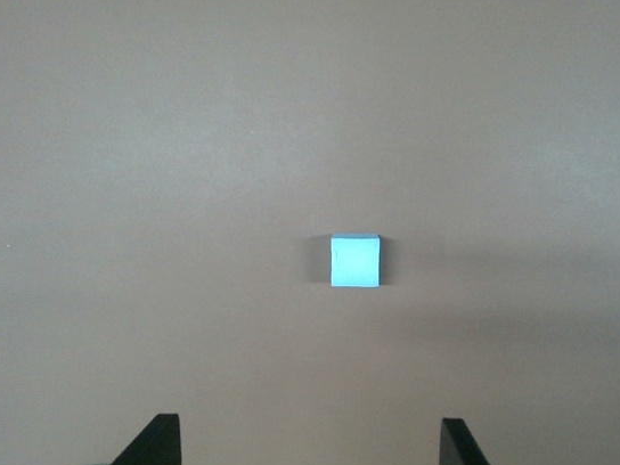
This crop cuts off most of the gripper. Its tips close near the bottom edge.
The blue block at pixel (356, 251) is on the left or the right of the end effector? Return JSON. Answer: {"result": "right"}
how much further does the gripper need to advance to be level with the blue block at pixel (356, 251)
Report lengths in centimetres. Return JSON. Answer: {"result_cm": 39.0}
